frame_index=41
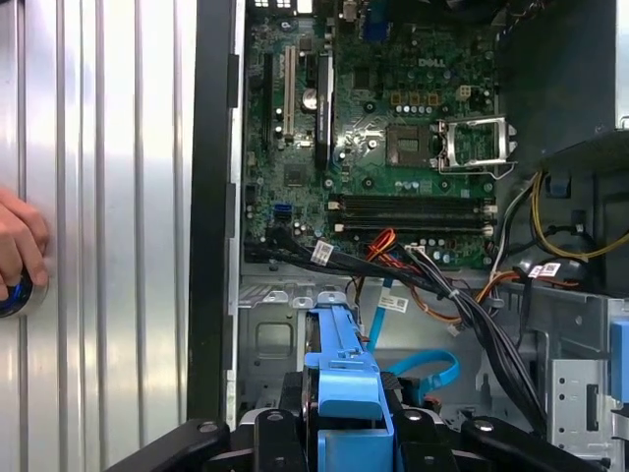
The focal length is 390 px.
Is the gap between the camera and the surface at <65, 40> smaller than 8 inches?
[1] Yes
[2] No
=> 2
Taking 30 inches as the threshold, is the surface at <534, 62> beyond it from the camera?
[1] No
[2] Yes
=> 1
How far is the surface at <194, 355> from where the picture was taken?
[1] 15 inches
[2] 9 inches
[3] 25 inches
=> 2
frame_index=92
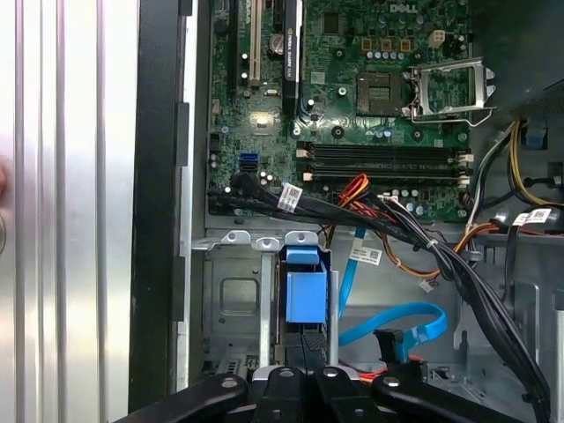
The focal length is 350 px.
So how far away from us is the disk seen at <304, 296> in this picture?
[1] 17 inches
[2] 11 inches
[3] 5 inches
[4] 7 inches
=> 4
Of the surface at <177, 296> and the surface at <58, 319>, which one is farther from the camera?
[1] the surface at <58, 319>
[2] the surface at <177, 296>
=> 1
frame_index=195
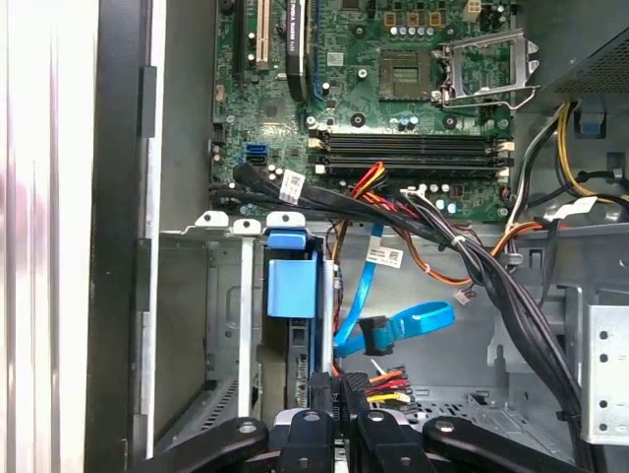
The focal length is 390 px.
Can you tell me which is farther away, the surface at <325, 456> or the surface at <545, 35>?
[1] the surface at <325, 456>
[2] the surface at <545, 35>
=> 2
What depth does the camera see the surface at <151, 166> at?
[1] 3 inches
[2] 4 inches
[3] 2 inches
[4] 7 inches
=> 4
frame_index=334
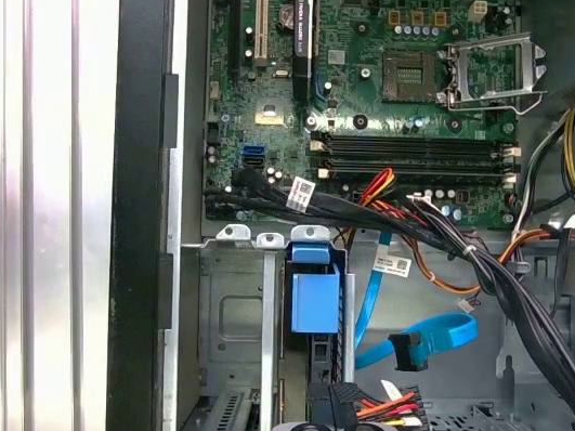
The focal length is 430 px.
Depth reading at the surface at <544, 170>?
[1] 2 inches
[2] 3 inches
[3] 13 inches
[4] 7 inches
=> 3
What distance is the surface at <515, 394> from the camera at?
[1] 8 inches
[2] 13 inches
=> 2
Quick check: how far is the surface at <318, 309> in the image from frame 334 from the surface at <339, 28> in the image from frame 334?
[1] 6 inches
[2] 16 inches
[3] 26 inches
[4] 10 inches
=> 4
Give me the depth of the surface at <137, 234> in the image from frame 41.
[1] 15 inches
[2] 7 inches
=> 1
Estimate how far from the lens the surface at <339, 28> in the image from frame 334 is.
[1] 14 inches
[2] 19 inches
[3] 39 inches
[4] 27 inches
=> 1
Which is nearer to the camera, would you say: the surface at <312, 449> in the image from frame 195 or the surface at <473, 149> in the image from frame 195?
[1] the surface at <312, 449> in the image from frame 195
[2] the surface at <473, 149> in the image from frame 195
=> 1
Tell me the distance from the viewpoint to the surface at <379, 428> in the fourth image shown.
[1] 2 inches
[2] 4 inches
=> 2
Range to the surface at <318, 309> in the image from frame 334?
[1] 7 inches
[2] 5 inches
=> 1
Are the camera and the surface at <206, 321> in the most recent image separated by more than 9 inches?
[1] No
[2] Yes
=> 2
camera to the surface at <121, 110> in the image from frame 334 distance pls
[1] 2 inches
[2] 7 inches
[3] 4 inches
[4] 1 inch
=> 2
